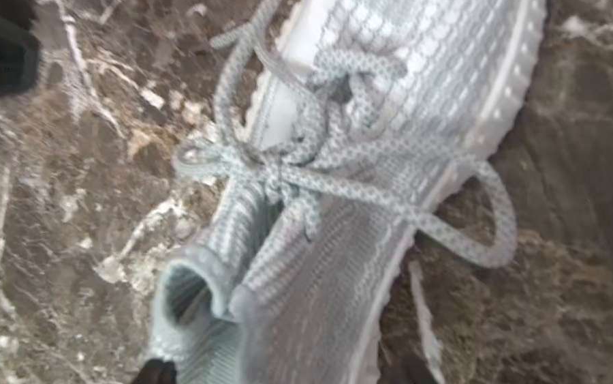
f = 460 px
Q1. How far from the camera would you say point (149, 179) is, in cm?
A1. 22.9 centimeters

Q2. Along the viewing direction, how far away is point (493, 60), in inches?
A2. 6.1 inches

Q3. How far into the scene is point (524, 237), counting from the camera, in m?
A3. 0.171 meters

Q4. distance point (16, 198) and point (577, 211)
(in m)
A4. 0.278 meters

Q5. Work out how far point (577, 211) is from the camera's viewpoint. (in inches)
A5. 6.6 inches

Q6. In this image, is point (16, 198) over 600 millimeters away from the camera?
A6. No

